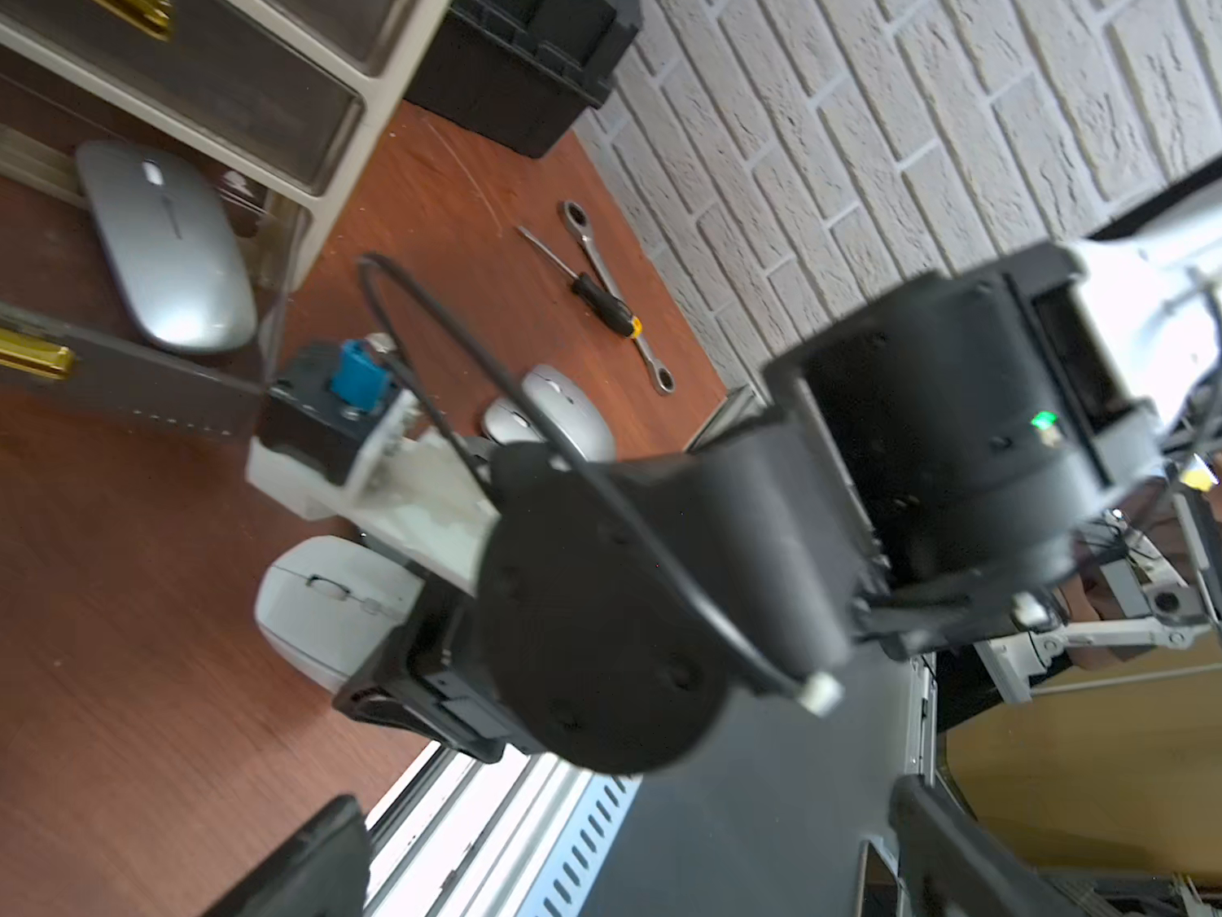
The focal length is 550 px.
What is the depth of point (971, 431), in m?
0.140
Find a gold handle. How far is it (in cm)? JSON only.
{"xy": [33, 361], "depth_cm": 21.4}
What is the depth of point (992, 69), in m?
0.531
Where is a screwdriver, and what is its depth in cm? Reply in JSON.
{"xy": [609, 307], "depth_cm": 57.4}
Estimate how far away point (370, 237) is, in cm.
40.7
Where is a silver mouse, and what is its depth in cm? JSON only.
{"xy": [164, 229], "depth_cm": 27.2}
